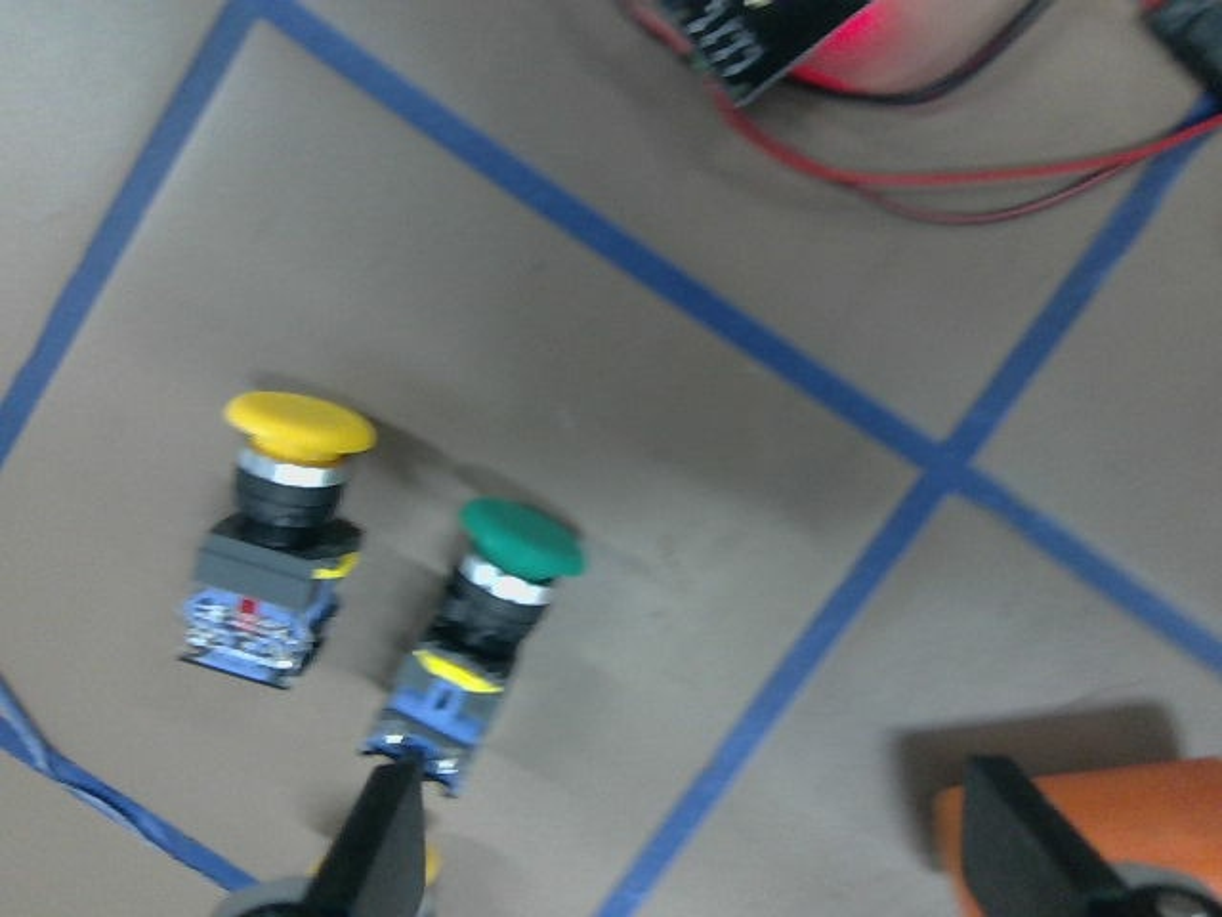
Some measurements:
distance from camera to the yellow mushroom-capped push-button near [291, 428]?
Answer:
It's about 236 mm away.
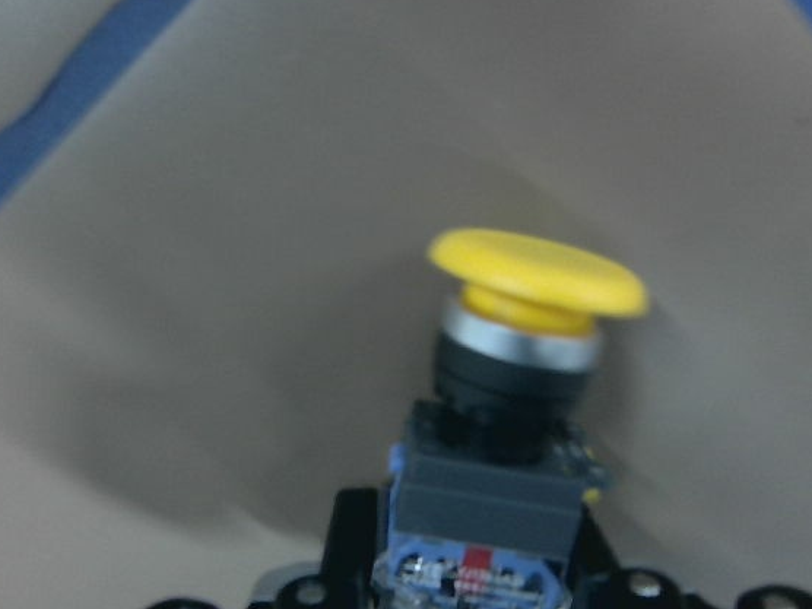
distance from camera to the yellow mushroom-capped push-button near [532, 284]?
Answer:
It's about 121 mm away.
